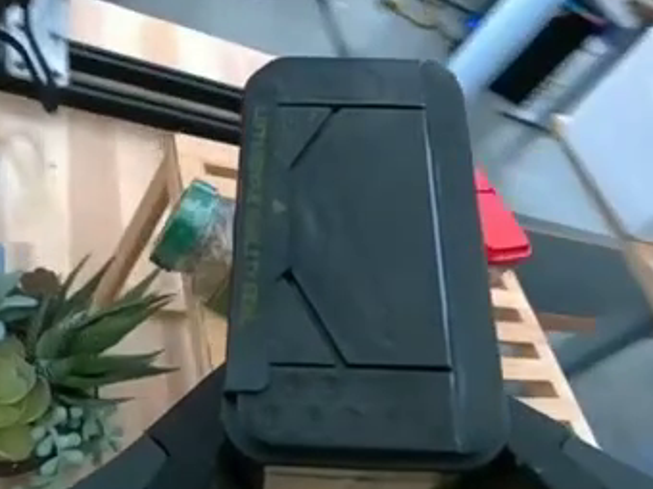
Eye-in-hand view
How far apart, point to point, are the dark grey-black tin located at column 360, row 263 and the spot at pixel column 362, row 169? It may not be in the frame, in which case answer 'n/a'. Approx. 0.5 inches.
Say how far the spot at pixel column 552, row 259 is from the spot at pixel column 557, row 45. Approx. 43.3 inches.
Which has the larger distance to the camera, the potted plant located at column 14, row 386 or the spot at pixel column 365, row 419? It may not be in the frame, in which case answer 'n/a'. The potted plant located at column 14, row 386.
